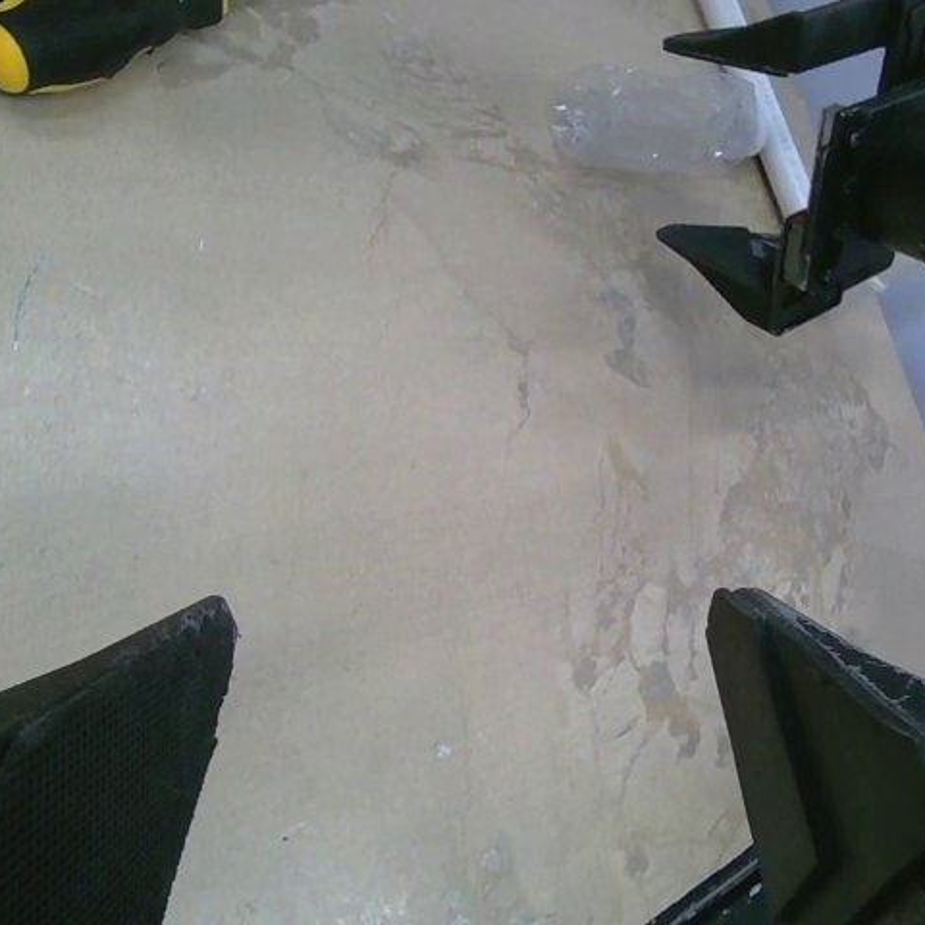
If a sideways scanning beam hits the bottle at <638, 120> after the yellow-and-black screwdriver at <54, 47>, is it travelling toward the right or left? right
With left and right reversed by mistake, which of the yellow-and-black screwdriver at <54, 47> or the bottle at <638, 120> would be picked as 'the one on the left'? the bottle
